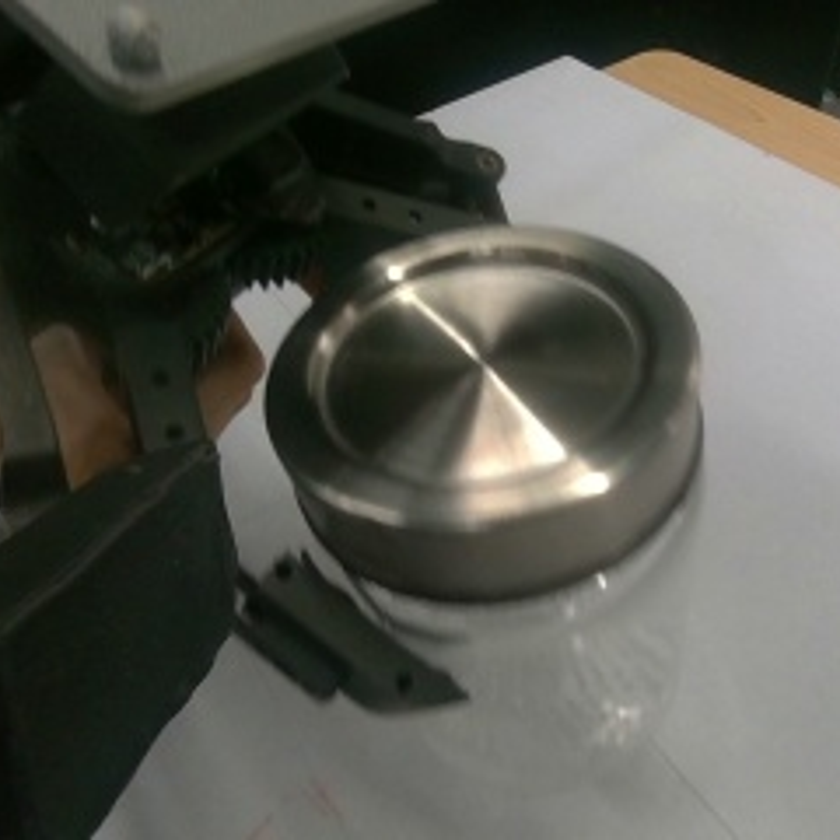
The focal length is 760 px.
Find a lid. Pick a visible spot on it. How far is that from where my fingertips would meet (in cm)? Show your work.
Where the fingertips would meet: pixel (594, 463), depth ~ 11.2 cm
Lid: pixel (488, 376), depth ~ 12.3 cm
Ahead = object depth - fingertip depth = 12.3 - 11.2 = 1.1 cm
Right of the fingertips ~ -1.6 cm
Down from the fingertips ~ -1.3 cm
Total distance = sqrt(ahead**2 + right**2 + down**2) = sqrt(1.1**2 + (-1.6)**2 + (-1.3)**2) = 2.3 cm
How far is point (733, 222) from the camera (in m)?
0.424
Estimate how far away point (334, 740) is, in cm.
25.1
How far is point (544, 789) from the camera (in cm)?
23.6
